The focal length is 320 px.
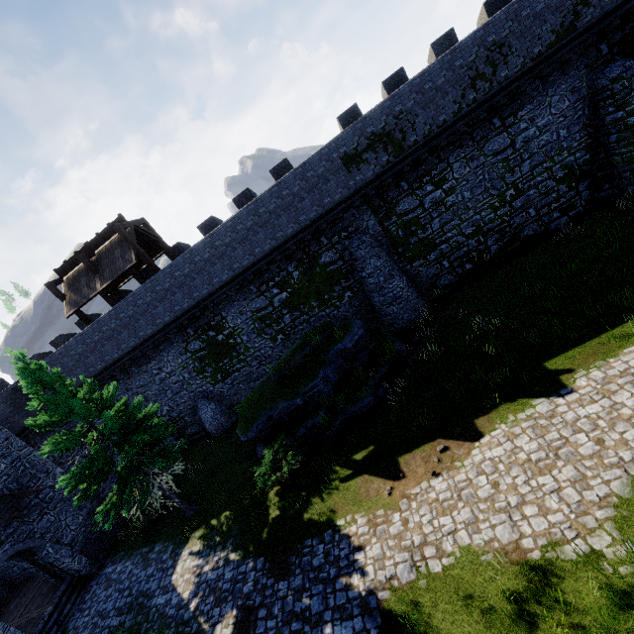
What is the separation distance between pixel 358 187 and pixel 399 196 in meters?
2.38

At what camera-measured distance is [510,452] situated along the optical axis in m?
9.15

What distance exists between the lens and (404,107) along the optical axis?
14.6 metres

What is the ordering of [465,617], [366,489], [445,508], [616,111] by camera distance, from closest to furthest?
[465,617] → [445,508] → [366,489] → [616,111]

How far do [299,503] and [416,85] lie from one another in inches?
726

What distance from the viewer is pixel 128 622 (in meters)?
12.8

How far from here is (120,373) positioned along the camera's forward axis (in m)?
21.0

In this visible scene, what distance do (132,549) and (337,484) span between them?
12.7 meters

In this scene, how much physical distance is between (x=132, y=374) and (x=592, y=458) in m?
23.2

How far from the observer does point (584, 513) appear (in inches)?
281

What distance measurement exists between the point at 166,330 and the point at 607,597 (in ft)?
66.3

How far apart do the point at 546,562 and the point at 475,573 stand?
159cm

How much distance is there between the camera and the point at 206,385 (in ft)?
70.2

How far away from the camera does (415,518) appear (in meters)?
9.23

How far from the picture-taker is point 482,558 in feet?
25.1

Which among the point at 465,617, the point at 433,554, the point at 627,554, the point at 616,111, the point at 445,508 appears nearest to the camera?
the point at 627,554

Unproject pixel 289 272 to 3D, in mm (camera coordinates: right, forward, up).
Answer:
(-1568, 18250, 2538)

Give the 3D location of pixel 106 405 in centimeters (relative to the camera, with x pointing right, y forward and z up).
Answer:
(-898, 1352, -378)

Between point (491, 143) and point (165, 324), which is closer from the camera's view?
point (491, 143)

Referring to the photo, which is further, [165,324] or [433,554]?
[165,324]

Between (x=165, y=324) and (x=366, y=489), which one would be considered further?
(x=165, y=324)

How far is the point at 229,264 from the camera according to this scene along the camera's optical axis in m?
17.6

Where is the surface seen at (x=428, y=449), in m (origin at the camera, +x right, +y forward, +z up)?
(3.87, 11.02, -4.60)
